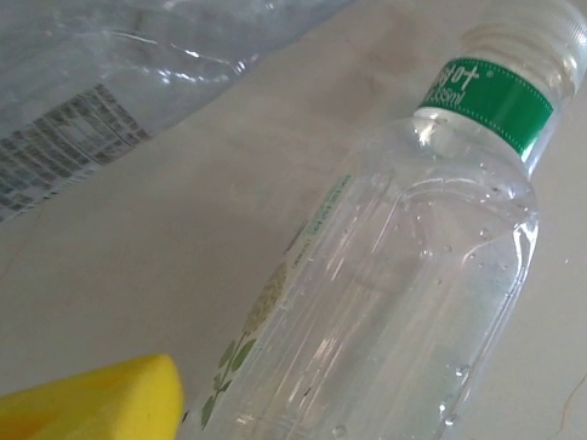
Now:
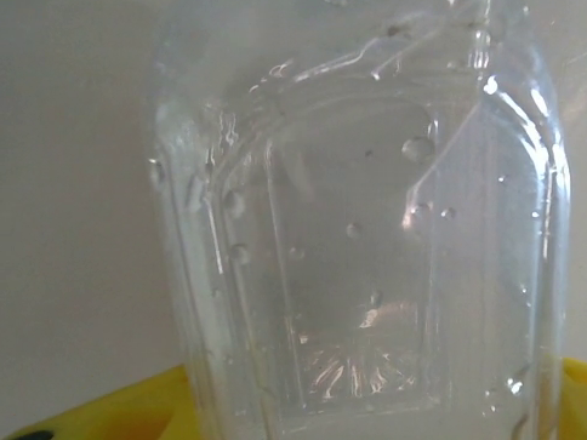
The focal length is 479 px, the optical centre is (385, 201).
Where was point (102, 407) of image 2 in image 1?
on the gripper
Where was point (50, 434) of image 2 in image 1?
on the gripper
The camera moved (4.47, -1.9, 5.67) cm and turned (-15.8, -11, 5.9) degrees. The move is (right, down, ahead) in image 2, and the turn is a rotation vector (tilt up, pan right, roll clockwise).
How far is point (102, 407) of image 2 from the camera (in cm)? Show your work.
Match in image 1: it moves with the camera, so can't triangulate
Estimated depth ≈ 7.0 cm
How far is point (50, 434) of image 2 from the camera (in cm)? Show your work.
Match in image 1: it moves with the camera, so can't triangulate
Estimated depth ≈ 6.4 cm
